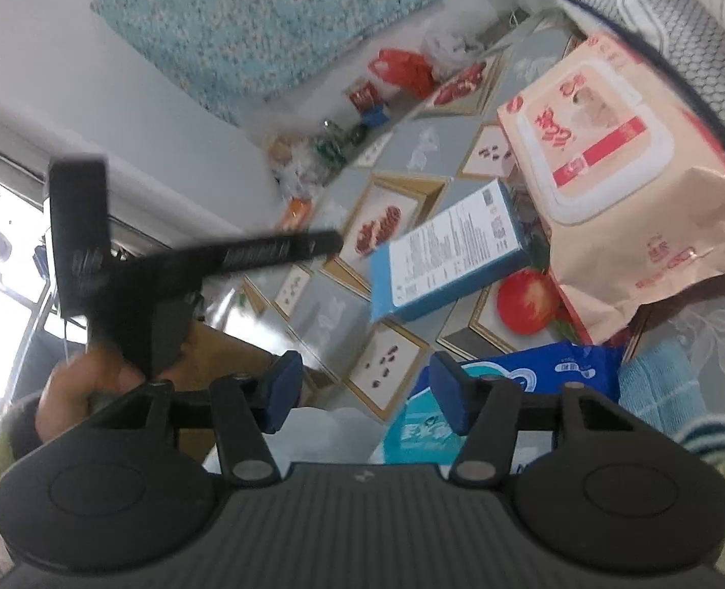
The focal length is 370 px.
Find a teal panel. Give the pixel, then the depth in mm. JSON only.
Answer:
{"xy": [267, 27], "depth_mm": 1319}

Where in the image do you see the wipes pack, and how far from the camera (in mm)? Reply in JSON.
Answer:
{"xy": [627, 174], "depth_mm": 141}

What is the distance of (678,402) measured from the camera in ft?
0.444

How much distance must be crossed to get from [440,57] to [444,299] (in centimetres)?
142.9

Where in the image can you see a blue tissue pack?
[561,367]

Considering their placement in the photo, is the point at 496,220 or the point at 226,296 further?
the point at 226,296

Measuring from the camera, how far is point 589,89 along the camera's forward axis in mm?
172

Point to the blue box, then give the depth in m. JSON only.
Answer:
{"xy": [450, 255], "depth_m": 0.269}

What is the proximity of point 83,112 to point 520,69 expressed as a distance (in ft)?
5.525

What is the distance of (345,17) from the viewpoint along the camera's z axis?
1.282 meters

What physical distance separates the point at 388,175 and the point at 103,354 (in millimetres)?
351

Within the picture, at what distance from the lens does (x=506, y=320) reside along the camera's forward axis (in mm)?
235

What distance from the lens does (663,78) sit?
0.511ft

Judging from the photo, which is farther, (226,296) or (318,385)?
(226,296)

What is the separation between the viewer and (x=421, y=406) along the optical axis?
0.655ft

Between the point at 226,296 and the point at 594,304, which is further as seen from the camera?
the point at 226,296

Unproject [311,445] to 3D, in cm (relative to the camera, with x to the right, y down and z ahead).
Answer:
(-3.1, 9.3, 22.1)

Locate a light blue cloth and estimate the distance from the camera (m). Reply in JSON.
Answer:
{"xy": [673, 382], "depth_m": 0.141}

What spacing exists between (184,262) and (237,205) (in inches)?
63.37

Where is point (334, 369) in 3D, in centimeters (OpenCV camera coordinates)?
(-2.6, 7.1, 35.6)

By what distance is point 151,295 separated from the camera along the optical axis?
171 mm

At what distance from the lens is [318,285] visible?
442 mm
